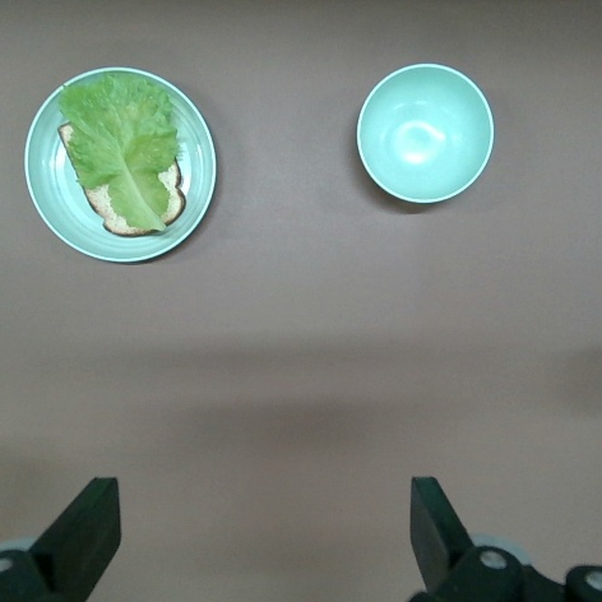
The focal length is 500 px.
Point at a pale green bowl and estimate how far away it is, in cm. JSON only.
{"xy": [425, 135], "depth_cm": 52.8}
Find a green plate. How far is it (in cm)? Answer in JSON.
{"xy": [59, 199], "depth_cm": 53.0}
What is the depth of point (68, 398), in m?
0.565
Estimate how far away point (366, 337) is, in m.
0.563
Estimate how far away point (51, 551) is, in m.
0.114
